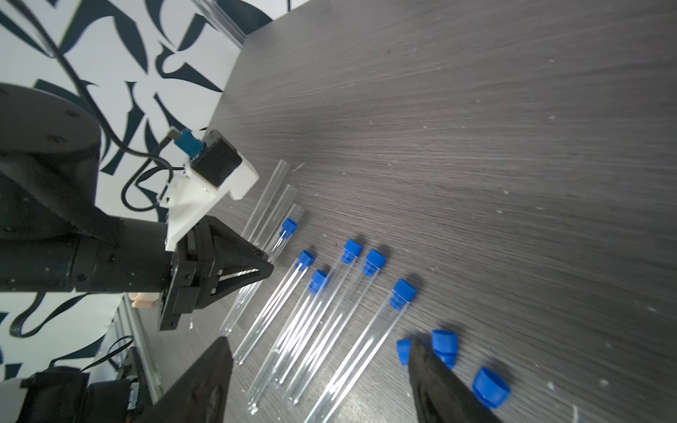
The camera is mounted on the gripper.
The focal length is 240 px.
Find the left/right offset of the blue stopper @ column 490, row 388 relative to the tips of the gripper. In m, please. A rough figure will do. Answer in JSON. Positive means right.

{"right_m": 0.09}

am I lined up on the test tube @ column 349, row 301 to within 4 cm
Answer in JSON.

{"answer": false}

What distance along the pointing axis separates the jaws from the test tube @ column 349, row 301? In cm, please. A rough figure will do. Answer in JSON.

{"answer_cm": 10}

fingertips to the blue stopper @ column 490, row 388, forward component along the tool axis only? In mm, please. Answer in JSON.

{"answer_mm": 18}

